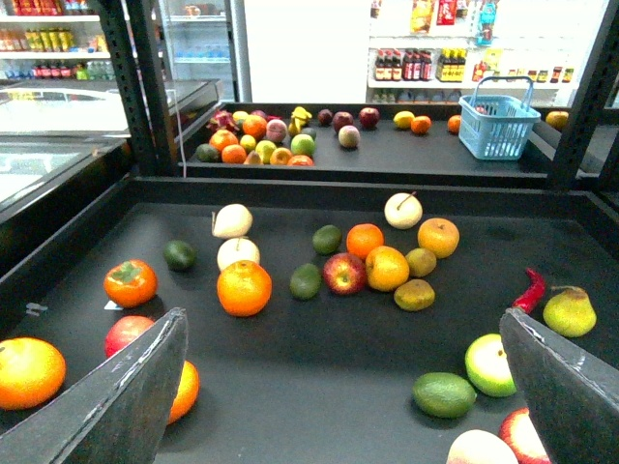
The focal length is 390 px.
ok so the red chilli @ (529, 291) and the yellow fruit @ (402, 119), which one is further away from the camera in this shot
Reply in plain English. Probably the yellow fruit.
So how far away from us is the small blue basket @ (498, 121) in this picture (centimeters)? Reply in plain English. Depth: 134.5 centimetres.
What distance is there between the surface at (398, 419) and the red chilli @ (529, 291) (centimeters)? Reply in plain English. They're about 38.9 centimetres apart.
How far is the surface at (497, 130) from where the picture was taken (centimeters)? Reply in plain English. Somewhere near 136.1 centimetres.
What is the distance between the camera and the surface at (131, 196) (centimeters)? Reply in plain English. It's about 107.3 centimetres away.
please estimate depth for the surface at (361, 386)
Use centimeters. Reply in plain English. Its depth is about 58.4 centimetres.
Let me check the distance from the surface at (250, 343) to the yellow fruit @ (402, 119). Use centimeters. Reply in plain English. About 140.5 centimetres, straight-line.
Depth comparison between the surface at (398, 419) and the surface at (478, 224): which is farther? Reply in plain English. The surface at (478, 224).
